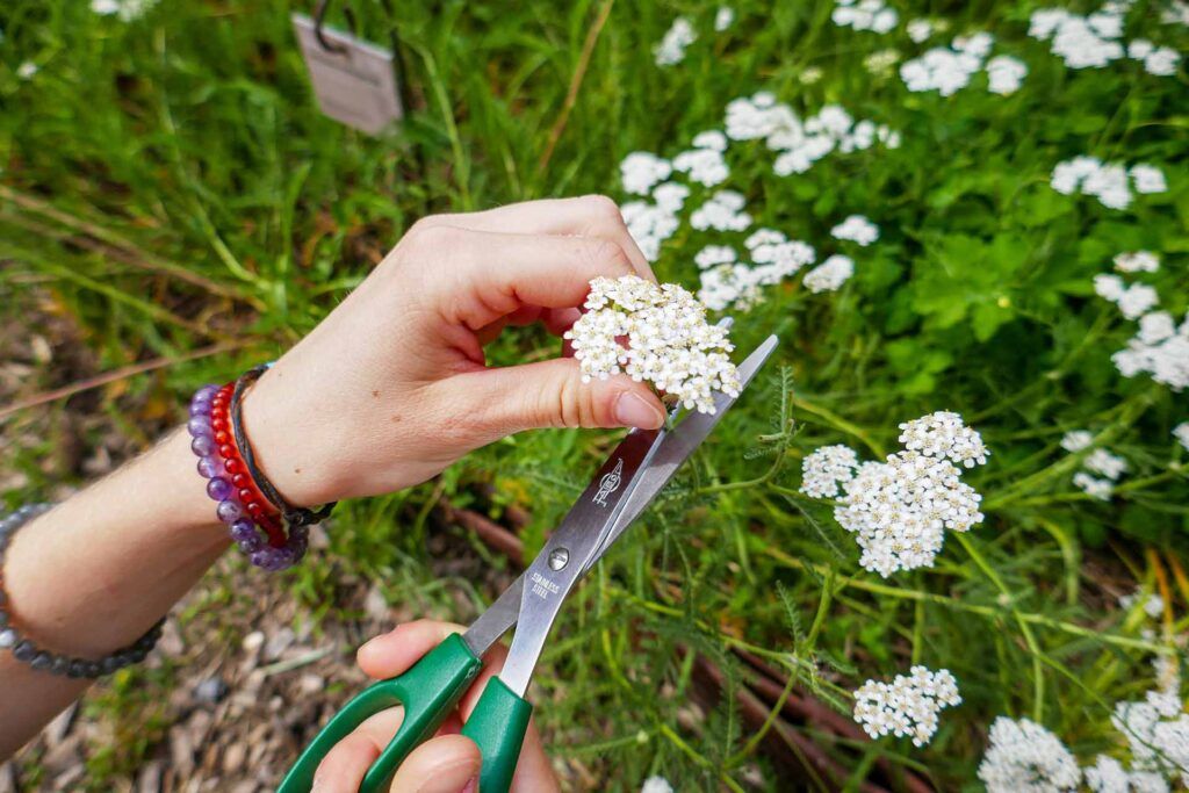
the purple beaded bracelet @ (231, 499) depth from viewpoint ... 289 mm
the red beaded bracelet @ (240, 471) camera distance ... 289 mm
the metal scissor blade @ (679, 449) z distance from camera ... 260 mm
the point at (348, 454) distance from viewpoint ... 278 mm
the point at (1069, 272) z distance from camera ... 369 mm
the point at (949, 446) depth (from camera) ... 242 mm
